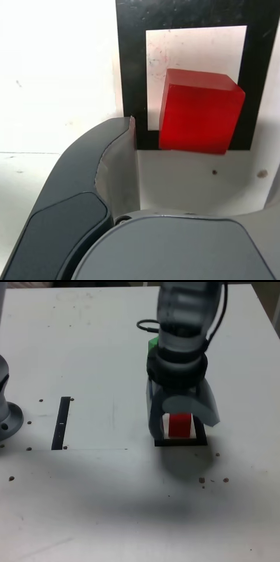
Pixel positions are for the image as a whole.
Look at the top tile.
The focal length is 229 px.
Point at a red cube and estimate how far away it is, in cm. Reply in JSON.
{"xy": [200, 111], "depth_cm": 12.6}
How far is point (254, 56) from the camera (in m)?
0.14
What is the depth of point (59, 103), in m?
0.17
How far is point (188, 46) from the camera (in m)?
0.15
